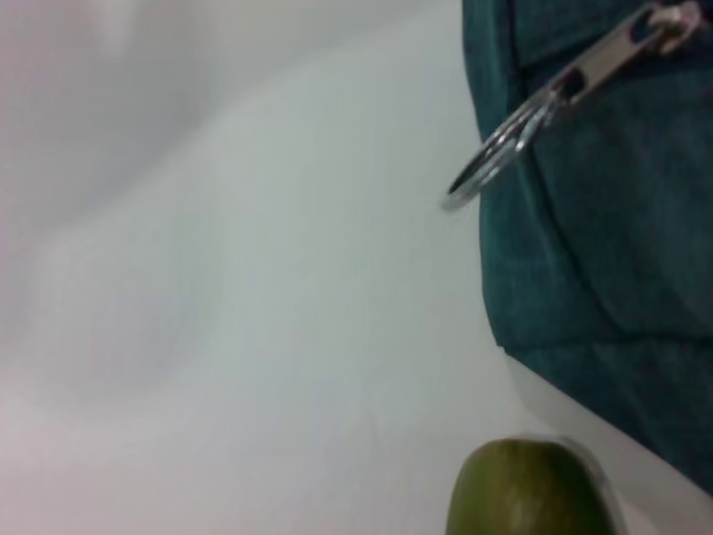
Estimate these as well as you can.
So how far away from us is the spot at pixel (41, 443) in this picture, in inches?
9.5
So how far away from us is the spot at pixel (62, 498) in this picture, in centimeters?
23.5
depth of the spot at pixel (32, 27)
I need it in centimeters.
28.9
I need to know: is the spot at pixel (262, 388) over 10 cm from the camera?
Yes
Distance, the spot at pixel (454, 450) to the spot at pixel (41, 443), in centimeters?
12.6
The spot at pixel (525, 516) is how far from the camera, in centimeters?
19.2
